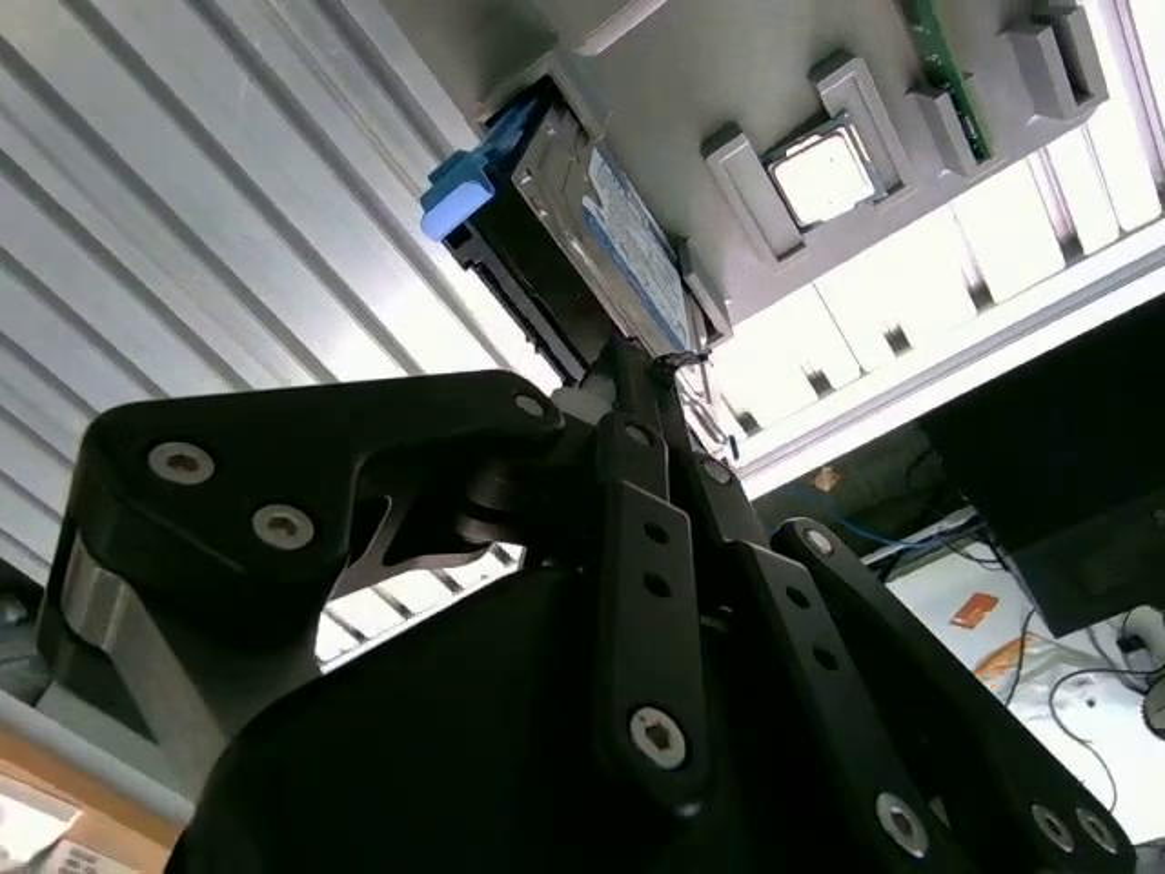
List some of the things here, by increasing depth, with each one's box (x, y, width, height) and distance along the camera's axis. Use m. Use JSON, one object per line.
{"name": "green RAM module", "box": [899, 0, 91, 162], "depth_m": 0.252}
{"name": "CPU processor", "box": [766, 113, 120, 116], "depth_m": 0.280}
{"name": "black monitor", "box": [923, 300, 242, 335], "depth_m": 1.041}

